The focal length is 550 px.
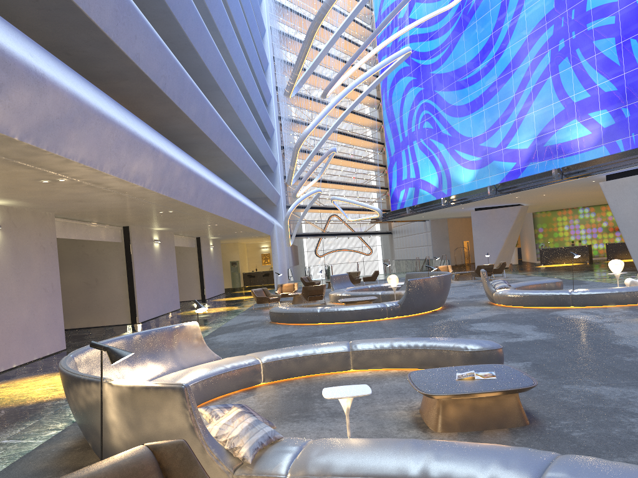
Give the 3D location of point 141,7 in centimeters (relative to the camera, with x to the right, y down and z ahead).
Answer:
(-497, -704, 1548)

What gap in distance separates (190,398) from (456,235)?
48598 millimetres

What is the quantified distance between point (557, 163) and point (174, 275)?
18.6m

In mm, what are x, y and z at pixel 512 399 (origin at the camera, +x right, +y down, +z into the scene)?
(1850, 1354, 5282)

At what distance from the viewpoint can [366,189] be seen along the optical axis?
61435mm

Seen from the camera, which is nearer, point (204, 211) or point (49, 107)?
point (49, 107)

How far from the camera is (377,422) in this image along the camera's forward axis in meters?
5.70

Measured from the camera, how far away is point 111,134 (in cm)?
882

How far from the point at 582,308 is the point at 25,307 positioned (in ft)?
42.1

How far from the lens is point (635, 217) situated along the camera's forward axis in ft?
73.9

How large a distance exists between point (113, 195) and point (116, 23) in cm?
347

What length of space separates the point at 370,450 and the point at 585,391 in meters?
3.60

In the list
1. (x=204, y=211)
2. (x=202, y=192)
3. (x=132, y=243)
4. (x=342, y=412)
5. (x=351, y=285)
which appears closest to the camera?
(x=342, y=412)

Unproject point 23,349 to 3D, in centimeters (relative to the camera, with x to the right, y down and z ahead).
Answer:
(-642, 200, 1202)

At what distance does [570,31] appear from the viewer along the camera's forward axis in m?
24.8

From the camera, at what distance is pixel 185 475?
316cm

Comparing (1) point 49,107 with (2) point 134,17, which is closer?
(1) point 49,107

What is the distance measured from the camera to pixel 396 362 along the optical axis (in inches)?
316

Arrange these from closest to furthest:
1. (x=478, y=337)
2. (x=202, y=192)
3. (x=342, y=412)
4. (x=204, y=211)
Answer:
(x=342, y=412)
(x=478, y=337)
(x=202, y=192)
(x=204, y=211)

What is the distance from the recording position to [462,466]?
11.1 ft

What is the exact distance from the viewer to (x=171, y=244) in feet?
79.2

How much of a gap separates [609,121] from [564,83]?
3406 mm

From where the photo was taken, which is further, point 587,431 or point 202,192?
point 202,192
